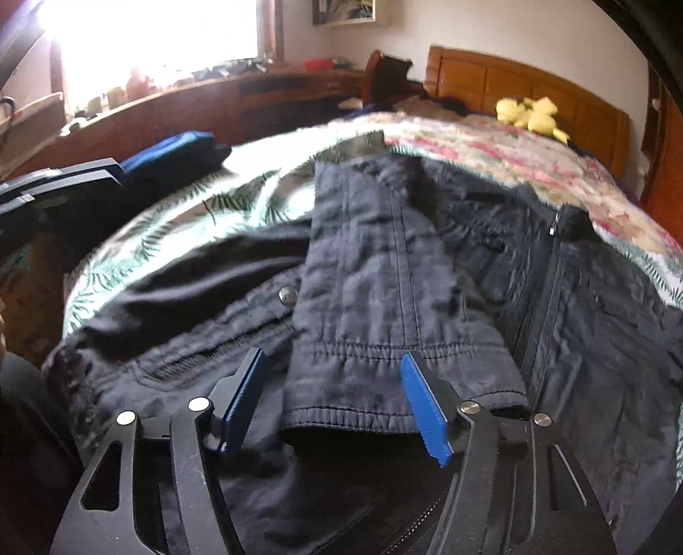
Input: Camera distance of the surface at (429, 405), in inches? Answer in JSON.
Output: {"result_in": 2.9}
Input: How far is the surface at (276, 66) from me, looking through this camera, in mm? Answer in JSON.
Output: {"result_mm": 1293}
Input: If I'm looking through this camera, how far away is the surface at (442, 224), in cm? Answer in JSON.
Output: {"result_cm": 29.2}
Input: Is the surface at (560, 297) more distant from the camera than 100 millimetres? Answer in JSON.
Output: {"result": true}
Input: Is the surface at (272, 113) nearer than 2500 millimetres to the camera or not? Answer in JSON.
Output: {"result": true}
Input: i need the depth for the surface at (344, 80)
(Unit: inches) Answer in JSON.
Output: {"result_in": 54.8}
